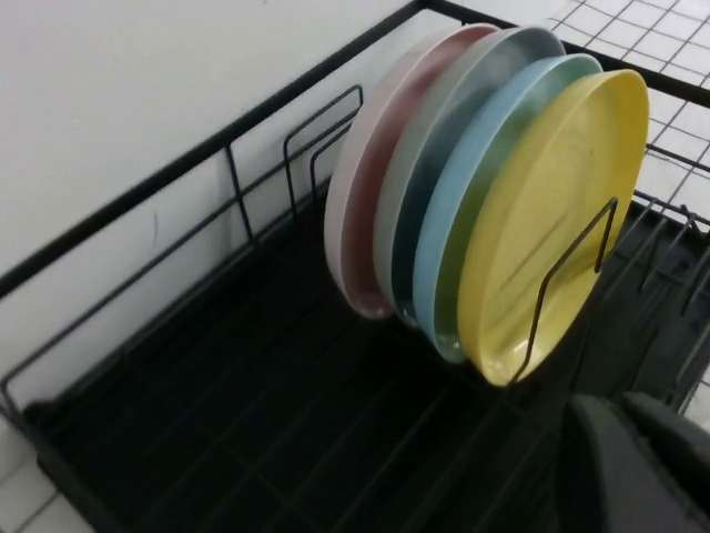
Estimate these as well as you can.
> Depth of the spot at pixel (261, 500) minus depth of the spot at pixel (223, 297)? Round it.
Looks like -10 centimeters.
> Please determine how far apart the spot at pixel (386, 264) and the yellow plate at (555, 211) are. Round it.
Approximately 11 centimeters.
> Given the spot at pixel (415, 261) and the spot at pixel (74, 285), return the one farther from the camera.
The spot at pixel (74, 285) is further away.
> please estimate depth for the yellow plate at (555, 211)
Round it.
It's roughly 39 centimeters from the lens.
